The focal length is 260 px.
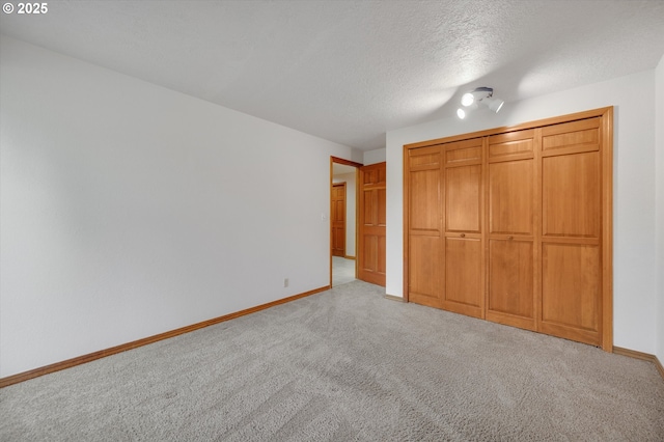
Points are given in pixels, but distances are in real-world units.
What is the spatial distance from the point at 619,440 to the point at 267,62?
3.50m

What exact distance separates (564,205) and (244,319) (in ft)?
12.6

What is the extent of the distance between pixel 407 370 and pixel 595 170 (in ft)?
8.75

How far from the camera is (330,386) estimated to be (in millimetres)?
1962

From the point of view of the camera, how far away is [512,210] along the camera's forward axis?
121 inches

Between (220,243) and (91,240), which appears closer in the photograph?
(91,240)

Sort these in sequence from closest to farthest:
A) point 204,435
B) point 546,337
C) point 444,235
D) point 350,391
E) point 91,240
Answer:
point 204,435 → point 350,391 → point 91,240 → point 546,337 → point 444,235

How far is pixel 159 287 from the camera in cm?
269

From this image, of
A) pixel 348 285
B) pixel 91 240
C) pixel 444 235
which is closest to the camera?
pixel 91 240

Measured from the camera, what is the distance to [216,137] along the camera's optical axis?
314 centimetres

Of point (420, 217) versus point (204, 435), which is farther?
point (420, 217)

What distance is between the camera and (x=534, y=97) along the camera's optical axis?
2.90m

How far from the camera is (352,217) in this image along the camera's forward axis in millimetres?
7949

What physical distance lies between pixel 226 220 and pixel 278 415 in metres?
2.23

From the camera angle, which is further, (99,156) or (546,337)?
(546,337)

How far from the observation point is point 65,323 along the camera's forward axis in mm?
2182

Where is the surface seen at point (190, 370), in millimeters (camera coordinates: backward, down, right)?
(-2164, 1237, -1169)

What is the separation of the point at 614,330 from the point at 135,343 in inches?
180

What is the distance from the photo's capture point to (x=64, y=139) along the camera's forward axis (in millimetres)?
2184

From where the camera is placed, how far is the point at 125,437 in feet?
4.99

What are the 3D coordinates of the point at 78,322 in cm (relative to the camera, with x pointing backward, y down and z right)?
(-223, 86, -216)

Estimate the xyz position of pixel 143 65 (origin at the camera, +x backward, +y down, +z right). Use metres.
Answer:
(-2.33, -1.38, -1.67)

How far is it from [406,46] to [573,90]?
2.02 m
